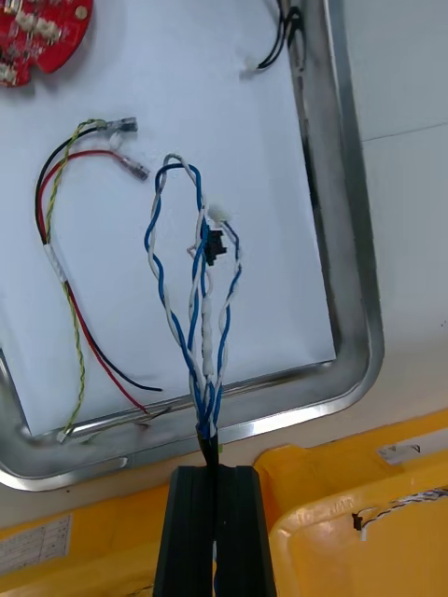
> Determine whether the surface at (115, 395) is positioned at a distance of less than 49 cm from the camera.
Yes.
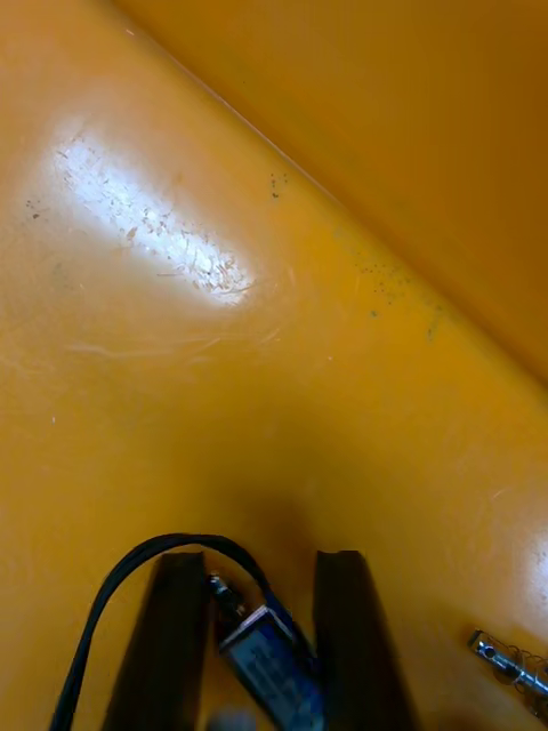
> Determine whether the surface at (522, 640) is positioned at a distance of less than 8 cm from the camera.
No.
